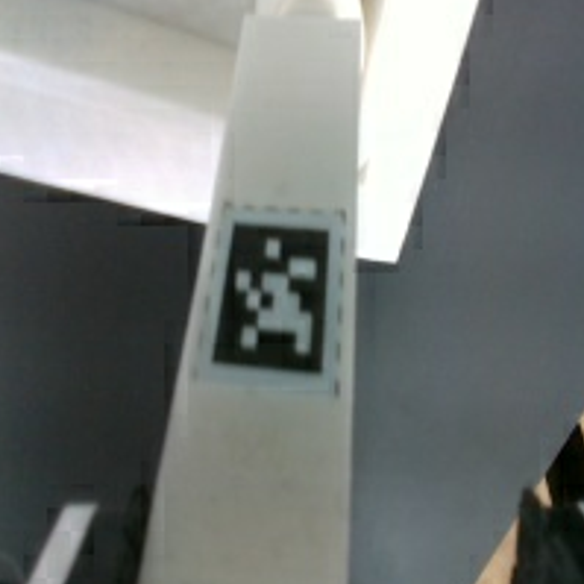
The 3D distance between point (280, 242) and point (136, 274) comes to 14 cm.
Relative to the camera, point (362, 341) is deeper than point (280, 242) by 15 cm.
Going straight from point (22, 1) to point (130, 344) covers 11 cm.
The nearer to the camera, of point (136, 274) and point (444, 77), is point (444, 77).
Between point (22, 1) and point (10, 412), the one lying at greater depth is point (10, 412).
